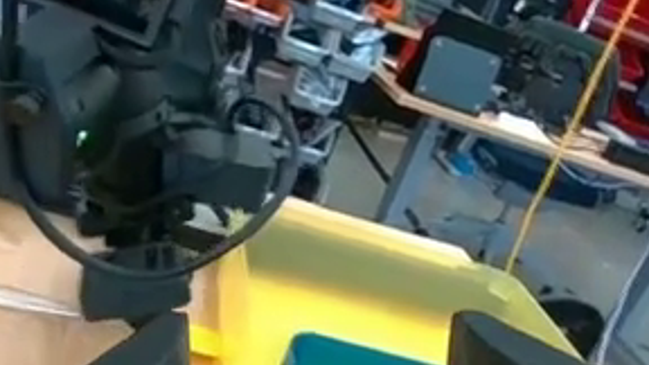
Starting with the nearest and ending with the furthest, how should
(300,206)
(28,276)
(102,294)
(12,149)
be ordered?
1. (12,149)
2. (102,294)
3. (28,276)
4. (300,206)

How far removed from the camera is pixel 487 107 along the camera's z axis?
2.416 meters

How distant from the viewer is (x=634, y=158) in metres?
2.594

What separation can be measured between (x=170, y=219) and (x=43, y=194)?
0.103m

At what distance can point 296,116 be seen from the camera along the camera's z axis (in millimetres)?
2300

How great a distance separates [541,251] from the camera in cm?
366.7

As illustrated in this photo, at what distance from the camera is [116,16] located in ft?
1.074

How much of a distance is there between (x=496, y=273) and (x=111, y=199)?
1.253 feet

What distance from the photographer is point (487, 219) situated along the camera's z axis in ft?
11.675

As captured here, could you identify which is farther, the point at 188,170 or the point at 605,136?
the point at 605,136

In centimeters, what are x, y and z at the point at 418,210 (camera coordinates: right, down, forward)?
(41.6, 13.3, 341.7)

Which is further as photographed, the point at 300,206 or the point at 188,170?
the point at 300,206

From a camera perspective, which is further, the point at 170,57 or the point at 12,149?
the point at 170,57

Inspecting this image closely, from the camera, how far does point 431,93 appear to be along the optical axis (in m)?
2.251

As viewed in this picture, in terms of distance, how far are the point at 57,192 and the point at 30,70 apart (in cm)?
5.5

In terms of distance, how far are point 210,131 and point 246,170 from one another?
0.097 ft

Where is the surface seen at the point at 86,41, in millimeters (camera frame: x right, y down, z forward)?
(-108, -64, 323)

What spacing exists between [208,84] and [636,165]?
7.991 ft

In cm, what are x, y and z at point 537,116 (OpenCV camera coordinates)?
(72.3, -22.6, 262.5)

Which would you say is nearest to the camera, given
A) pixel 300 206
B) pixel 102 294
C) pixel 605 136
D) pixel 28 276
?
pixel 102 294

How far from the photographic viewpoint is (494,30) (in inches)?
87.67

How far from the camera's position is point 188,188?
401 millimetres

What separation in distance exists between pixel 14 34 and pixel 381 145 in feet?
12.102
